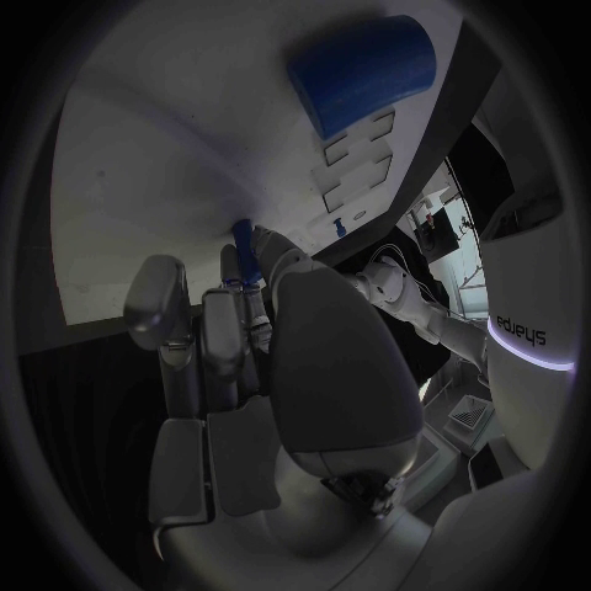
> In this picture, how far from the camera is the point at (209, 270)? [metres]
0.16 metres
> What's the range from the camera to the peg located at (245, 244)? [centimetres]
12 centimetres
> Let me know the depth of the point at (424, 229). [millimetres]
1379 millimetres
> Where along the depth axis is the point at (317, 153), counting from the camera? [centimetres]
10 centimetres
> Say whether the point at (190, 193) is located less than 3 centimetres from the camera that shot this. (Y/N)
N
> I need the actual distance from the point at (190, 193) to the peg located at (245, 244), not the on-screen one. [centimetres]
5 centimetres
